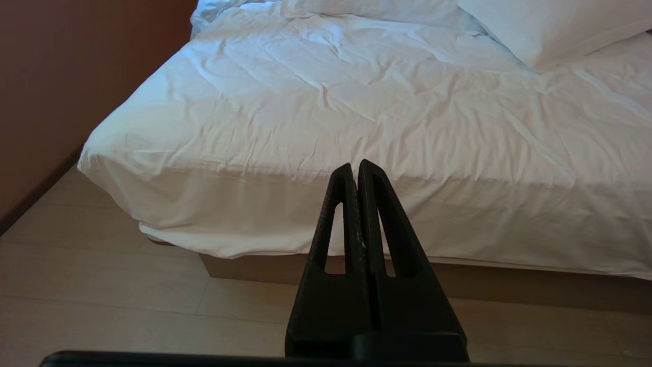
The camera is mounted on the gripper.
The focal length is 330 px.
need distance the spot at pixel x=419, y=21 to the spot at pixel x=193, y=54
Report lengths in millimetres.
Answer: 763 mm.
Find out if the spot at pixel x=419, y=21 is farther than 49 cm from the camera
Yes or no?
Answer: Yes.
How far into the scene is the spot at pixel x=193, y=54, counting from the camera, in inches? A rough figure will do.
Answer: 40 in.
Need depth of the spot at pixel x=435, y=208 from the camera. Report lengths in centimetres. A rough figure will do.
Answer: 68 cm.
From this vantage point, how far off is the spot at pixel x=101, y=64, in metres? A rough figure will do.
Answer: 1.73 m.
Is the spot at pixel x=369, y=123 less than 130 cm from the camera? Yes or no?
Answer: Yes.
